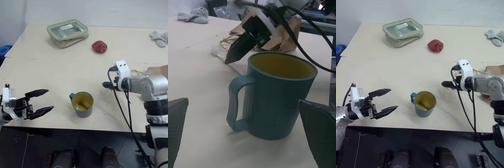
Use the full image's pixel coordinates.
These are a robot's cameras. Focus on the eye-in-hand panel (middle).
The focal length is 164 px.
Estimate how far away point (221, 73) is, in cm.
35.8
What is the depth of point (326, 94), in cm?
31.7
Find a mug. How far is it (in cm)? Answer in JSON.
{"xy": [276, 94], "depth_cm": 17.3}
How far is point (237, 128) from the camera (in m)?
0.207
